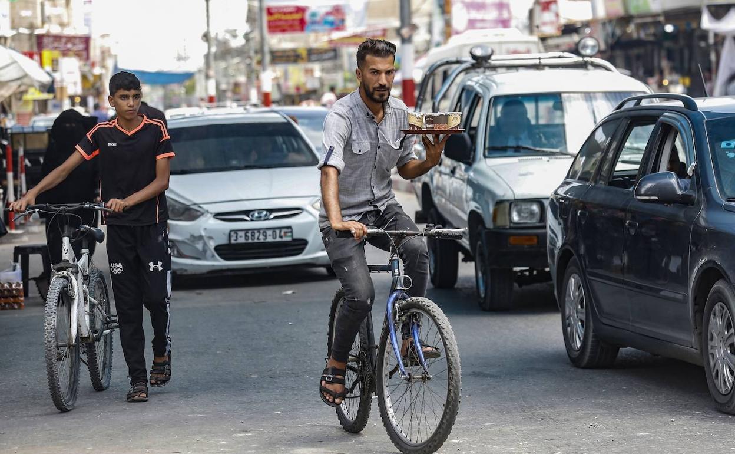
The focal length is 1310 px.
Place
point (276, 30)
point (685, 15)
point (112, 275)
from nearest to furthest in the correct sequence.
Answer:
point (112, 275)
point (685, 15)
point (276, 30)

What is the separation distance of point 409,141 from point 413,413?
123cm

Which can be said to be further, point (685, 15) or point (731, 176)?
point (685, 15)

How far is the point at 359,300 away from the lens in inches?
224

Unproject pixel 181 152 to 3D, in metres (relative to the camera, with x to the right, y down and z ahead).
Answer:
(-1.89, -0.75, 13.30)

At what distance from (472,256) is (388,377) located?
5.45 m

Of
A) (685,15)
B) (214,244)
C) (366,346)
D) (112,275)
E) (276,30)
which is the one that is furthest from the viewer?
(276,30)

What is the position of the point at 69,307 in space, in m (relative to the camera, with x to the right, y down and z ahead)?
(-1.62, 0.44, 7.13)

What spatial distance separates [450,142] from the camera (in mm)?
9625

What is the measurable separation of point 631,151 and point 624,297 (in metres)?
1.05

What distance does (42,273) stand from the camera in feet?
39.6

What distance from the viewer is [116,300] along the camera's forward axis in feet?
24.0

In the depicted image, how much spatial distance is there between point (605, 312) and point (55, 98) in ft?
190

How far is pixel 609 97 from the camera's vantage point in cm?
1138

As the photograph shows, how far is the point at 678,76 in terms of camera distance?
108 ft

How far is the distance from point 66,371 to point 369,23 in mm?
53835

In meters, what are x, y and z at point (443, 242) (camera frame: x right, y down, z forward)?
(0.70, 0.14, 12.10)

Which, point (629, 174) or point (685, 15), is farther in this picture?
point (685, 15)

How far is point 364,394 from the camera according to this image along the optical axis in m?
5.95

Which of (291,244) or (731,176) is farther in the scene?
(291,244)

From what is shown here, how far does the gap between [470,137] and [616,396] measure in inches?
185

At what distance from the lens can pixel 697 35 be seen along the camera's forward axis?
31.6m

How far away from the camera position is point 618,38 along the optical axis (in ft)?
116
